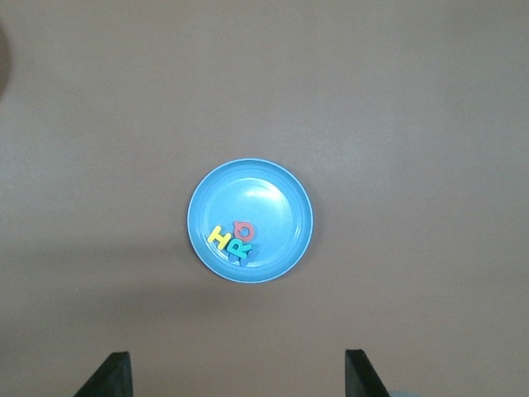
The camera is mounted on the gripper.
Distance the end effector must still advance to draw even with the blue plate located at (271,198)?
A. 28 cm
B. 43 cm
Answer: B
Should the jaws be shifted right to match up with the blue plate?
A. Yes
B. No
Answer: A
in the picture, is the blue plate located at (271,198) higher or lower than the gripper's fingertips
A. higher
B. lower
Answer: A
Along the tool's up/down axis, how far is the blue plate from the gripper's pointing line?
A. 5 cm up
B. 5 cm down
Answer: A
